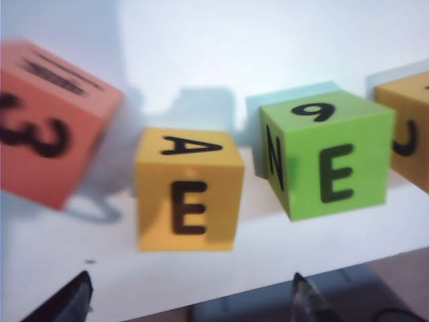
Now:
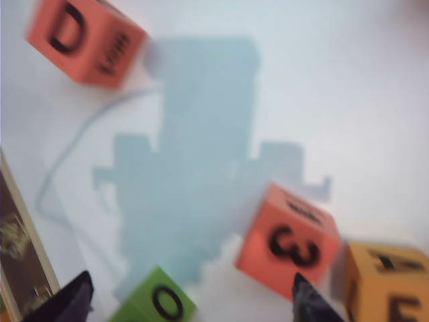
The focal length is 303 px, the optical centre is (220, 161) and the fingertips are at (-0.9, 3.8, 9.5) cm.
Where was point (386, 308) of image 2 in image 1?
[169, 196]
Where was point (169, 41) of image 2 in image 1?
out of view
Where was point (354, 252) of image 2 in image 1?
[143, 138]
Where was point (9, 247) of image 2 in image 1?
out of view
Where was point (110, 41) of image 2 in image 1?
out of view
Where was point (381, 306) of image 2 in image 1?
[163, 195]
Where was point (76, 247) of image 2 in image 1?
out of view
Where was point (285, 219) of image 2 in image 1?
[13, 87]
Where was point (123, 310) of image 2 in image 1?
out of view
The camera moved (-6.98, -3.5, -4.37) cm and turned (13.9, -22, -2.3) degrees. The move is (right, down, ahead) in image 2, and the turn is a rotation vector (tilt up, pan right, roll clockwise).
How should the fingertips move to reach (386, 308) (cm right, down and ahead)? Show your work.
Match in image 1: (169, 196)
Lens distortion: small
With the camera's turn undone = (169, 196) rotated by (-13.9, 22, 2.3) degrees = (285, 276)
Parallax in x = 285 − 386 = -101 px
Pixels from centre = 285 − 220 = 65 px
Depth = (focal length × move right − pixels from centre × move ahead) ÷ parallax = (303 × (-6.98) − 65 × (-4.37)) ÷ (-101) = (-2114.94 − (-284.05)) ÷ (-101) = -1830.89 ÷ (-101) = 18.1 cm
Right of the camera = (x − centre x) × depth ÷ focal length = (386 − 220) × 18.1 ÷ 303 = 9.9 cm
Down from the camera = (y − centre y) × depth ÷ focal length = (308 − 161) × 18.1 ÷ 303 = 8.8 cm
Offset = (right, down, depth) − fingertips = (9.9, 8.8, 18.1) − (-0.9, 3.8, 9.5) = (10.8, 5.0, 8.6) cm
Would the fingertips close on that exact spot? no
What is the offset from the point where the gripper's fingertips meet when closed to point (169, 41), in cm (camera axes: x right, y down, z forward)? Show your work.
Match in image 1: out of view, so can't triangulate
Depth by eye ≈ 24.1 cm
Right of the camera = (x − centre x) × depth ÷ focal length = (169 − 220) × 24.1 ÷ 303 = -4.1 cm
Down from the camera = (y − centre y) × depth ÷ focal length = (41 − 161) × 24.1 ÷ 303 = -9.5 cm
Offset = (right, down, depth) − fingertips = (-4.1, -9.5, 24.1) − (-0.9, 3.8, 9.5) = (-3.2, -13.3, 14.6) cm
Would the fingertips close on that exact spot? no
